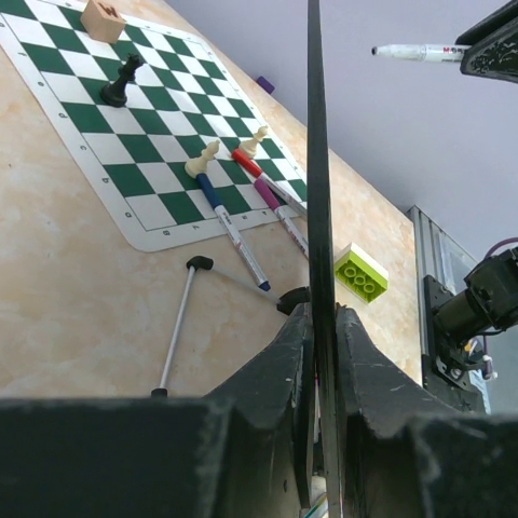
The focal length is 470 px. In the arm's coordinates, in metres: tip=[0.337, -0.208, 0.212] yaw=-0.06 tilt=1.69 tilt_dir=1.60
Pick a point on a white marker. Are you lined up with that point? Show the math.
White marker: pixel (416, 53)
Going straight down, the gripper lands at: (99, 512)
Offset right in the picture ≈ 0.025 m
Offset up in the picture ≈ 0.175 m
Picture right, in the arm's axes = (cos(yaw), sin(yaw)) = (cos(-0.06), sin(-0.06)) = (0.998, -0.060)
Picture up, in the arm's axes = (-sin(yaw), cos(yaw)) = (0.060, 0.998)
Move = offset right · picture right + offset up · picture up = 0.025 · (0.998, -0.060) + 0.175 · (0.060, 0.998) = (0.035, 0.173) m
Goal = tip + move = (0.337, -0.208) + (0.035, 0.173) = (0.372, -0.035) m
Length of the move = √(0.035² + 0.173²) = 0.177 m
Lined up (within 0.02 m)? 0.177 ≥ 0.02, so no
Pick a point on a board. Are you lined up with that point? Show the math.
Board: pixel (133, 142)
Going straight down, the gripper lands at: (99, 512)
Offset right in the picture ≈ -0.086 m (measured parallel to the ground, though from here the point appears right of the landing spot)
Offset up in the picture ≈ 0.317 m
Picture right, in the arm's axes = (cos(yaw), sin(yaw)) = (cos(-0.06), sin(-0.06)) = (0.998, -0.060)
Picture up, in the arm's axes = (-sin(yaw), cos(yaw)) = (0.060, 0.998)
Move = offset right · picture right + offset up · picture up = -0.086 · (0.998, -0.060) + 0.317 · (0.060, 0.998) = (-0.067, 0.322) m
Goal = tip + move = (0.337, -0.208) + (-0.067, 0.322) = (0.270, 0.114) m
Length of the move = √((-0.067)² + 0.322²) = 0.329 m
Lined up (within 0.02 m)? 0.329 ≥ 0.02, so no
